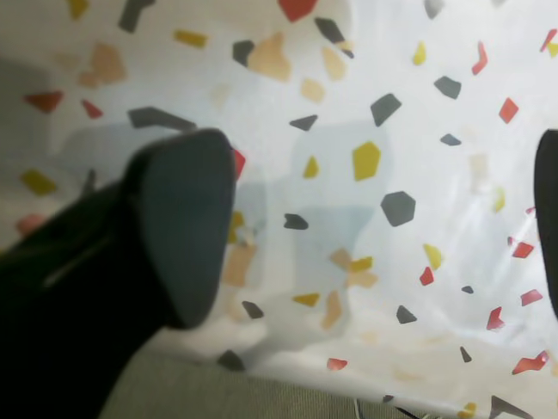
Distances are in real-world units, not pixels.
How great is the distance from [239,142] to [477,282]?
0.114 m

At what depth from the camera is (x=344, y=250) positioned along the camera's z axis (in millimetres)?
185

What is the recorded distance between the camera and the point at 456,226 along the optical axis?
0.181m

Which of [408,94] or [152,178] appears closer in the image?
[152,178]

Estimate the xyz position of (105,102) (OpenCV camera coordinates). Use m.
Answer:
(-0.054, -0.035, 0.166)

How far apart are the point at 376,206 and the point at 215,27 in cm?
8.4

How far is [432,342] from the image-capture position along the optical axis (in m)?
0.195

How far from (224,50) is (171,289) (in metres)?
0.097

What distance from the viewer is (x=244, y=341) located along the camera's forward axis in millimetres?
181

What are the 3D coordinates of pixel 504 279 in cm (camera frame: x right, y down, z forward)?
(9.7, 3.1, 18.9)

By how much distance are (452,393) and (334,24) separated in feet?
0.519

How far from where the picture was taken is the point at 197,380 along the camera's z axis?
1140mm

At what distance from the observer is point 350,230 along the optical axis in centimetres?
18.2

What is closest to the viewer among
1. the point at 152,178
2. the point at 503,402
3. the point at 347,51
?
the point at 152,178

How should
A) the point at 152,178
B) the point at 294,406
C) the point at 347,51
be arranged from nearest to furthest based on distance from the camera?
the point at 152,178, the point at 347,51, the point at 294,406

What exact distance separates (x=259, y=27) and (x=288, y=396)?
111.9 centimetres

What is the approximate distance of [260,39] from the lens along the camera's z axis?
0.159 m

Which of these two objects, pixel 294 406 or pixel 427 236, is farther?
pixel 294 406

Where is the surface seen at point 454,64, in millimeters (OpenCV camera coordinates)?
(63, -53, 160)

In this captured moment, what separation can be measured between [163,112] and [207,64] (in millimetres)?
22

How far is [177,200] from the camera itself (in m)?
0.092

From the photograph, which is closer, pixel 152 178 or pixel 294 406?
pixel 152 178

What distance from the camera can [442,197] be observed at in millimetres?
177
